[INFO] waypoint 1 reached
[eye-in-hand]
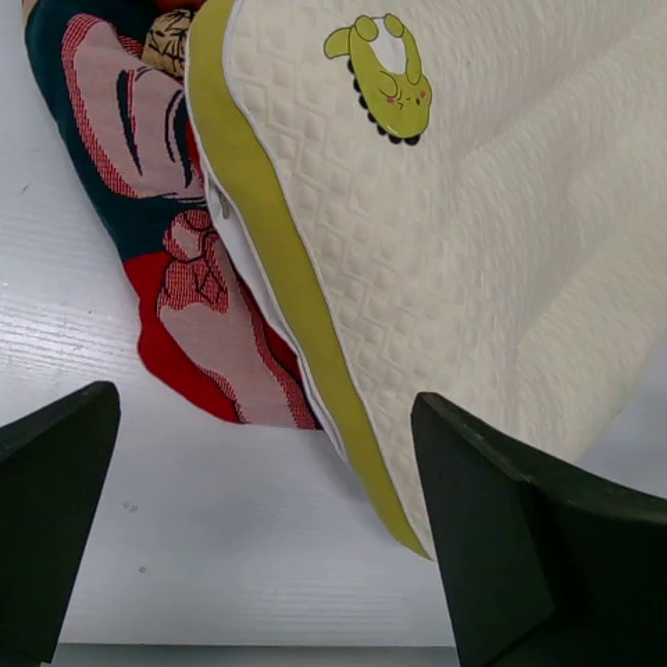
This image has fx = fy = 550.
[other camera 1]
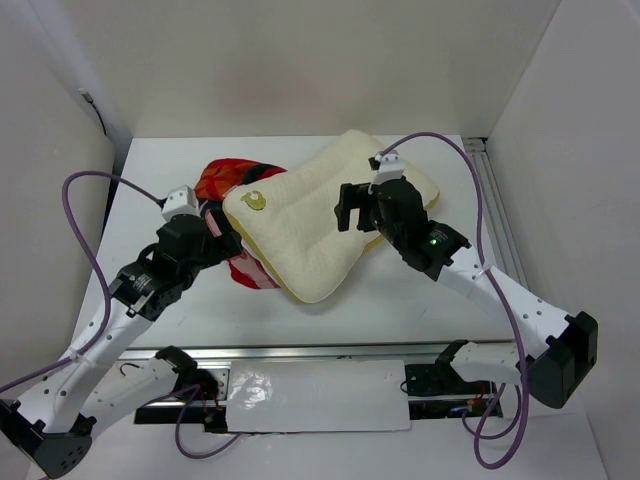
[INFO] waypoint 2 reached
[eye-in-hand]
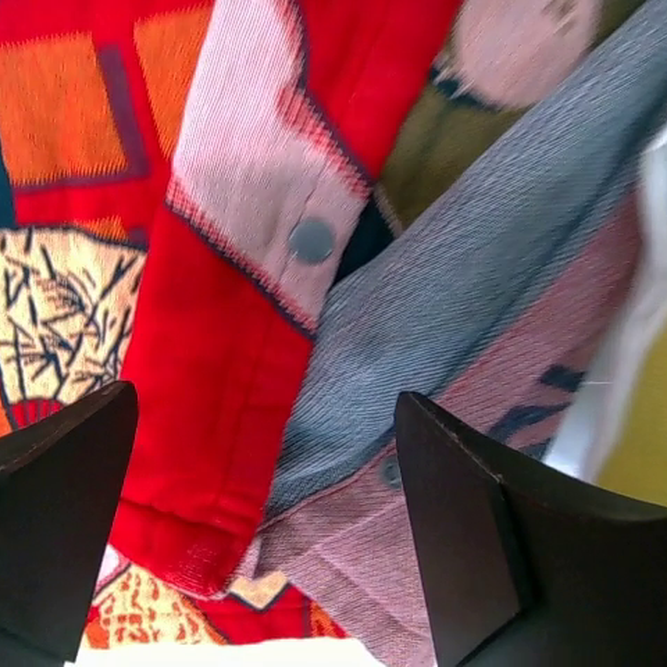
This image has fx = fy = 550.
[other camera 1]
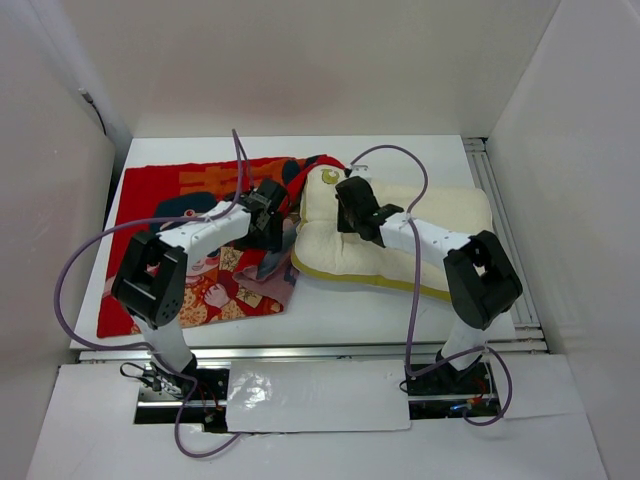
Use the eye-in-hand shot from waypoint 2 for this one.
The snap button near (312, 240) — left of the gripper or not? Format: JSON {"answer": false}
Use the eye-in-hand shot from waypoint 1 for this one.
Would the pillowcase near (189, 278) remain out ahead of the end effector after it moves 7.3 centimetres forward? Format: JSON {"answer": true}
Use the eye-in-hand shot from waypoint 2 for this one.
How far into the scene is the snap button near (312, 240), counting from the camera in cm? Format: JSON {"answer_cm": 17.3}
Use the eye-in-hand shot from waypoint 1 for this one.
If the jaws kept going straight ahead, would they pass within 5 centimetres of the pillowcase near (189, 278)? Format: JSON {"answer": false}
